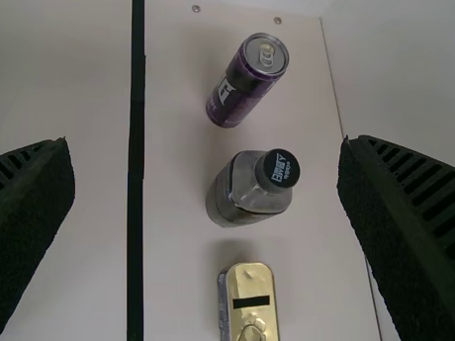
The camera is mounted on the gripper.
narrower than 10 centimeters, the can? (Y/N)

Y

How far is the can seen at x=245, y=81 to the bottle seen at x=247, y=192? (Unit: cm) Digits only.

12

